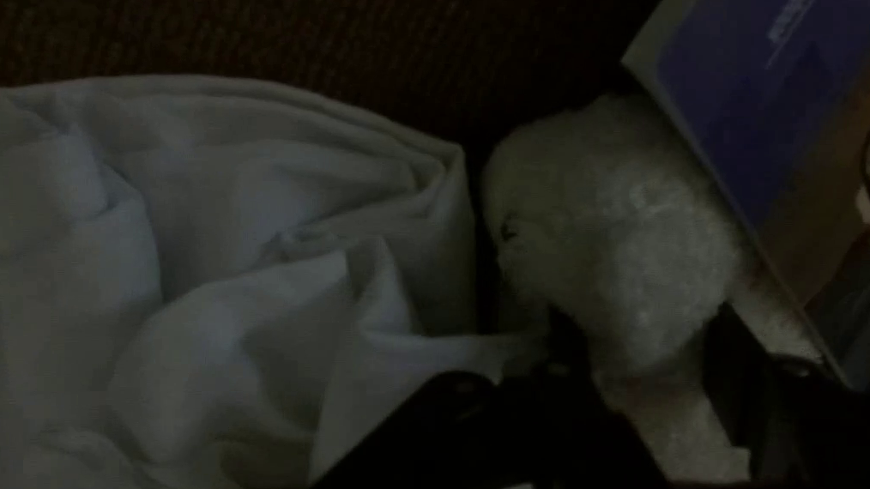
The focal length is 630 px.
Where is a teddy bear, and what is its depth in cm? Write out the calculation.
Location: (629, 222)
Endpoints: (586, 336), (739, 229)
Size in pixels = √((739 − 586)² + (336 − 229)²) = 187 px
Actual size ≈ 4.4 cm
Depth = focal length × actual size / size in pixels = 630 × 4.4 / 187 = 14.8 cm
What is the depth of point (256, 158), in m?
0.156
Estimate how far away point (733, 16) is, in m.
0.131
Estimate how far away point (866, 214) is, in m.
0.173
